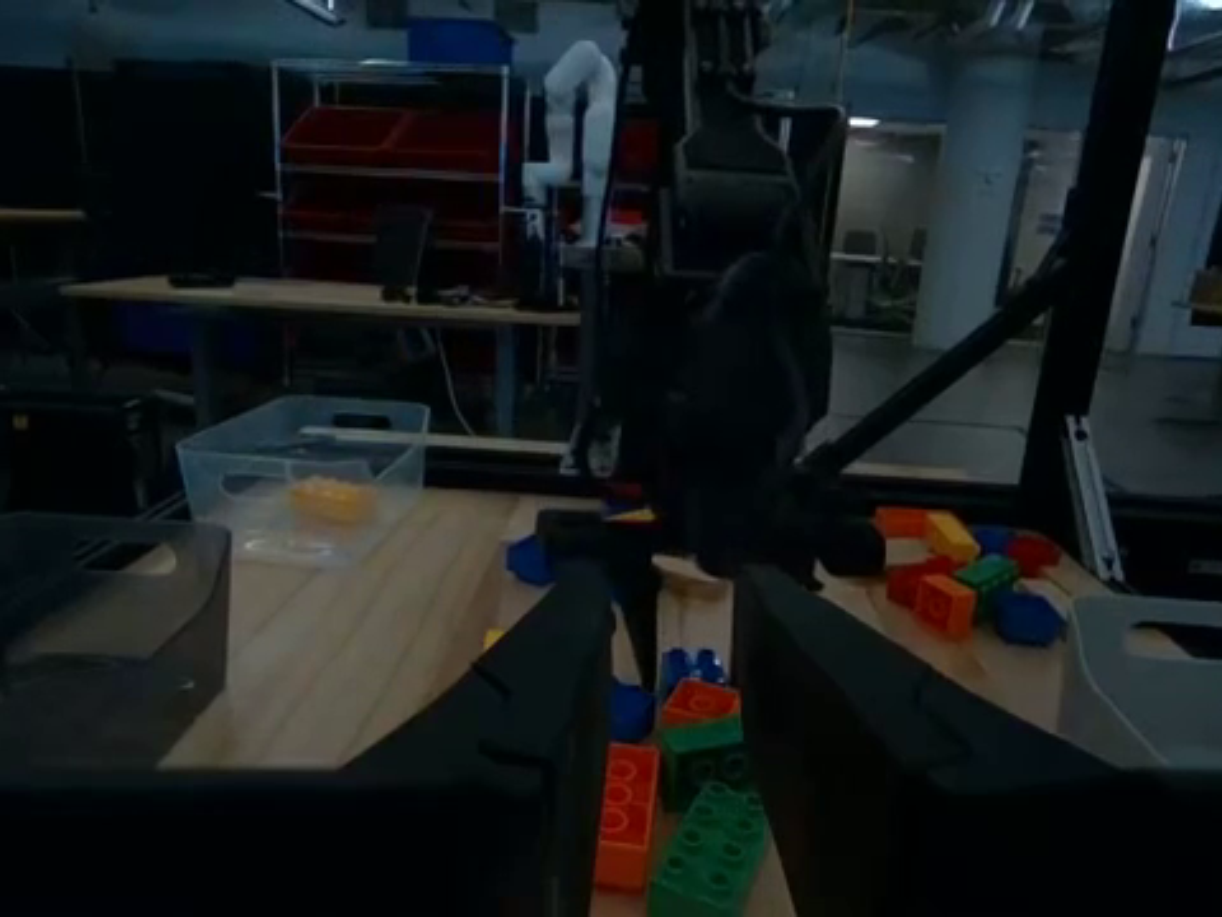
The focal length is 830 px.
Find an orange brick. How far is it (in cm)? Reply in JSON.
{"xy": [943, 610], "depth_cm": 54.9}
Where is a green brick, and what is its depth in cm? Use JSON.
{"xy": [706, 869], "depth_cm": 31.0}
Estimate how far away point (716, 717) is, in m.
0.40
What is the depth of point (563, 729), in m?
0.06
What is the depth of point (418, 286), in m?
3.00
